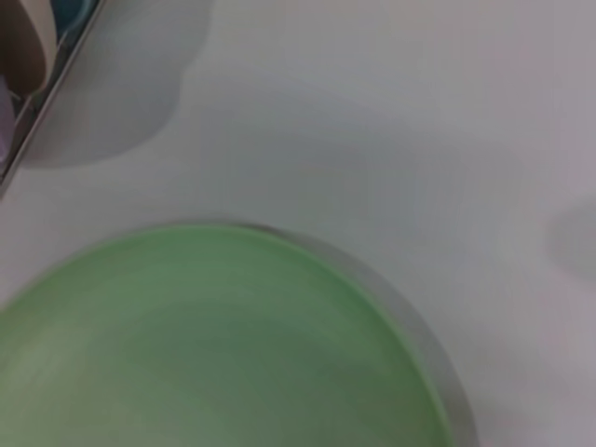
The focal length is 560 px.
### Camera distance of point [552, 161], in inches?
9.4 inches

### Give the depth of point [473, 398] relative to the camera. [inches]
8.7 inches

### Guess how far point [142, 418] is from the lens. [inches]
9.6 inches

### Length of the straight line joining point [357, 277] and point [263, 210], in inches?
2.0 inches

### Determine whether point [263, 210] is positioned at a distance of less than 20 inches from the camera.
Yes

